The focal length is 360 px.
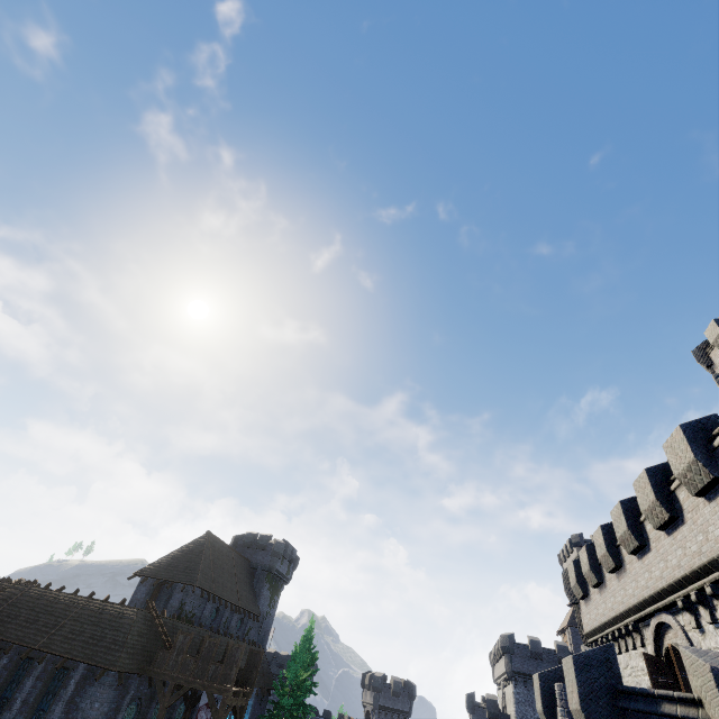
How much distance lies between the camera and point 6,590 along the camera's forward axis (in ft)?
92.4

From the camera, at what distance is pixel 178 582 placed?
3331cm

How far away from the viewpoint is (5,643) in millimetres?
24297

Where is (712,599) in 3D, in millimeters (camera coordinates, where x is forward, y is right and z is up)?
(11367, 11172, -7584)

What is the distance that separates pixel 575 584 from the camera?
70.8 feet

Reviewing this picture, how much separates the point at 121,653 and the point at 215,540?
58.8 feet

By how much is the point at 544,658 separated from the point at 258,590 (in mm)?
35687

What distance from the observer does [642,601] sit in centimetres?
1485

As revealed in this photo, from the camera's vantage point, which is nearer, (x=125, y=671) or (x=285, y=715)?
(x=125, y=671)

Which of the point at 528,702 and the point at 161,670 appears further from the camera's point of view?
the point at 528,702

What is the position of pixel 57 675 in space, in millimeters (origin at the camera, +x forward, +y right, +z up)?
(22609, -18971, -19889)

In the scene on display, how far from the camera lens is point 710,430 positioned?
11.3 m

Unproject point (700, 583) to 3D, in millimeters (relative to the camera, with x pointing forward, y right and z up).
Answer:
(11469, 10877, -7150)

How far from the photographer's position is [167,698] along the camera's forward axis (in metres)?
22.3

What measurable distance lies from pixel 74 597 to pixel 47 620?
1937mm

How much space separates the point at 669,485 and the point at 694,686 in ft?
20.3

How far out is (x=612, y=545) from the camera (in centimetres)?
1725

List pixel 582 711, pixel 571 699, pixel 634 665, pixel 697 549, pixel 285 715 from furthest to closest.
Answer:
pixel 285 715, pixel 634 665, pixel 697 549, pixel 571 699, pixel 582 711

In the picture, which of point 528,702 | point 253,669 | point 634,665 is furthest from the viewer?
point 528,702

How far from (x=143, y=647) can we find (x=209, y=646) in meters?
5.05

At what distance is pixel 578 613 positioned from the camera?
878 inches

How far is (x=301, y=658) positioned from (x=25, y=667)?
2709 centimetres

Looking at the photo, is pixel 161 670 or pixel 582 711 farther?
pixel 161 670
